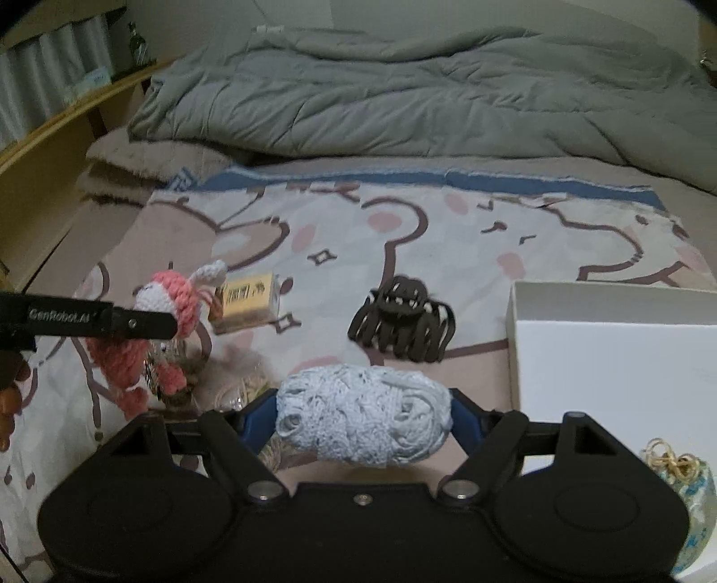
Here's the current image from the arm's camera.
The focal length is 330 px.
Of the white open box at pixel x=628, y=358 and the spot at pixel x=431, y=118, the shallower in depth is the white open box at pixel x=628, y=358.
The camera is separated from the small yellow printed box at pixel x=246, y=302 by 32.7 centimeters.
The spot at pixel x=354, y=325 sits 30.0 centimeters from the camera.
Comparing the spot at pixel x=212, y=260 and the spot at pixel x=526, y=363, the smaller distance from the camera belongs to the spot at pixel x=526, y=363.
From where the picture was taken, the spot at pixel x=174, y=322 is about 17.5 centimeters away.
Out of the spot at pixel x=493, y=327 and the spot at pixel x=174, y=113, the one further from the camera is the spot at pixel x=174, y=113.
